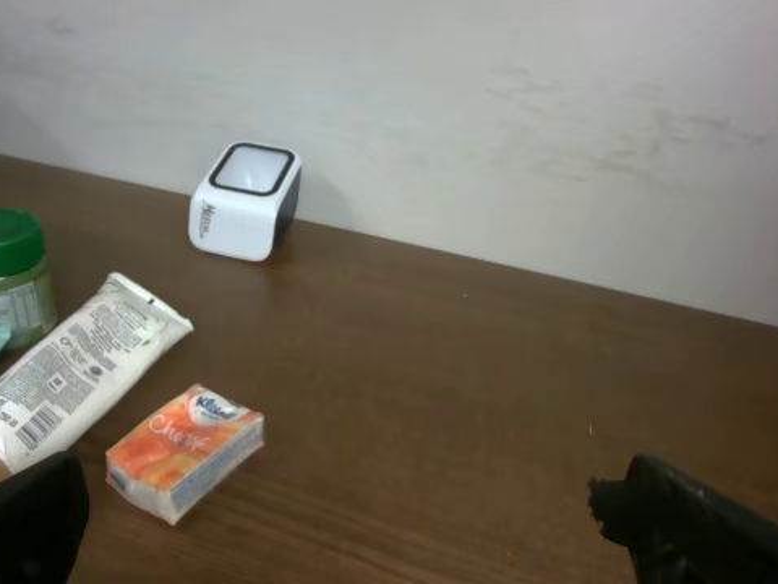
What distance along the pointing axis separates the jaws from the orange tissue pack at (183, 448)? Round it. 0.15 m.
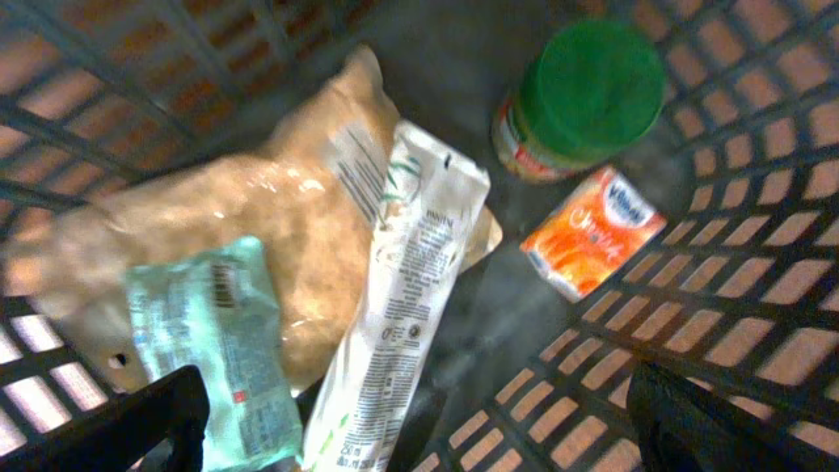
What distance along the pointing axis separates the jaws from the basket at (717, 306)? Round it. 0.09 m.
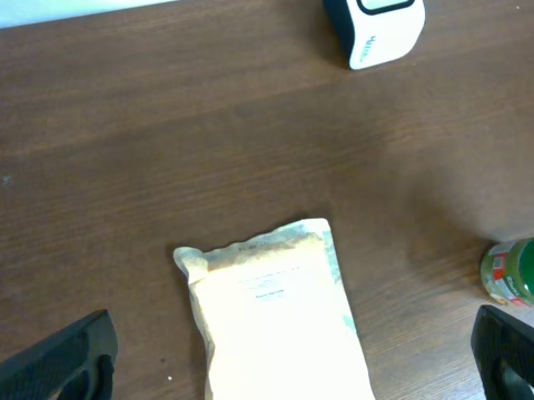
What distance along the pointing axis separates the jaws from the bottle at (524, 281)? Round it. 0.19 m.
